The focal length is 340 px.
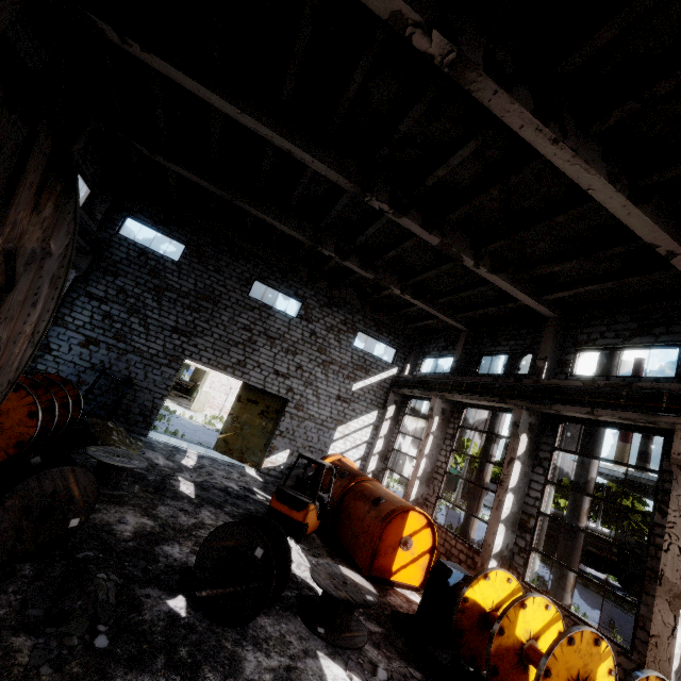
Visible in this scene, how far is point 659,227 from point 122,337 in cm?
1874

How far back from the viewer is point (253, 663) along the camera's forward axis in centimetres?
521

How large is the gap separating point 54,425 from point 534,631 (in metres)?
11.3

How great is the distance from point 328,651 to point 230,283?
15.0 metres

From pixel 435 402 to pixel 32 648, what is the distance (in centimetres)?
1417

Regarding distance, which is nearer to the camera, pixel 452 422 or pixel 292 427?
pixel 452 422

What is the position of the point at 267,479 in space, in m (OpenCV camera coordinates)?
(-3.56, 6.77, 16.61)

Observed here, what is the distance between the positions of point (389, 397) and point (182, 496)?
1213cm

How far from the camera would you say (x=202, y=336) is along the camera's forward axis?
54.5ft

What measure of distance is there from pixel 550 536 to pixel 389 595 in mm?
27587

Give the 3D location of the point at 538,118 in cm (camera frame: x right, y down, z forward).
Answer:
(364, -407, 625)

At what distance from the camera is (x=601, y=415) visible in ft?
30.3

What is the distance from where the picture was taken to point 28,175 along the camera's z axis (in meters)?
1.01

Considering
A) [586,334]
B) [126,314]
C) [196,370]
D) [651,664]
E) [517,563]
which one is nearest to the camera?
[651,664]

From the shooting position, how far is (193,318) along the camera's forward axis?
16.5 metres

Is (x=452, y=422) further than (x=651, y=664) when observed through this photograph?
Yes

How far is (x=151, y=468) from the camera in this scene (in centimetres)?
1180

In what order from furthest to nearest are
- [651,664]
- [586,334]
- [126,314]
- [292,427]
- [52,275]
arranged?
[292,427]
[126,314]
[586,334]
[651,664]
[52,275]

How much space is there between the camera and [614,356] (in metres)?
11.7

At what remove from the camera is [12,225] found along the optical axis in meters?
1.04

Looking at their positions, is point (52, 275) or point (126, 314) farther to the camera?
point (126, 314)

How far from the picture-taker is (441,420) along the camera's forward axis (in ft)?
51.5

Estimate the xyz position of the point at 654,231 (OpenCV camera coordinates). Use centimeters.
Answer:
(696, -241, 754)
